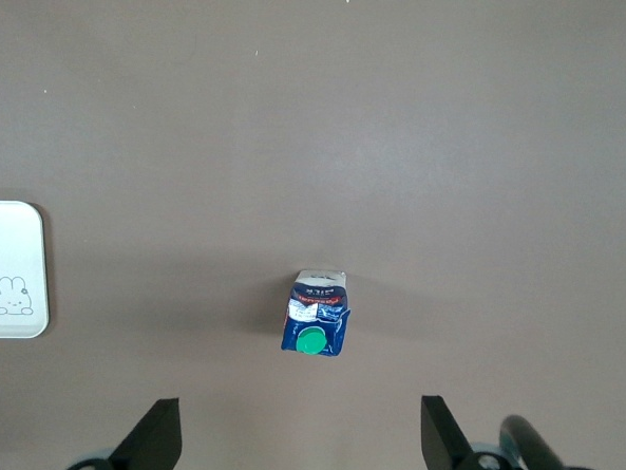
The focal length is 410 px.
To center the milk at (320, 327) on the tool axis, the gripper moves 5 millimetres to the right and 58 millimetres down.
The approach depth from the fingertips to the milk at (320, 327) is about 299 millimetres.
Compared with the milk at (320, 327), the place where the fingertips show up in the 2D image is lower.
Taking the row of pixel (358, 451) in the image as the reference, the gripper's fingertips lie above it.
